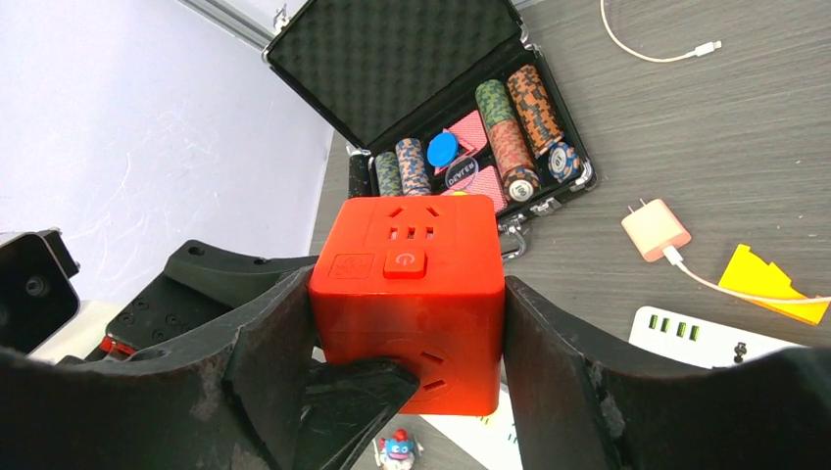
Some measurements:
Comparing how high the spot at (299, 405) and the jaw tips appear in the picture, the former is lower.
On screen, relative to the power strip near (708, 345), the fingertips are higher.
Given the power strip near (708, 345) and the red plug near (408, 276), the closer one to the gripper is the red plug.
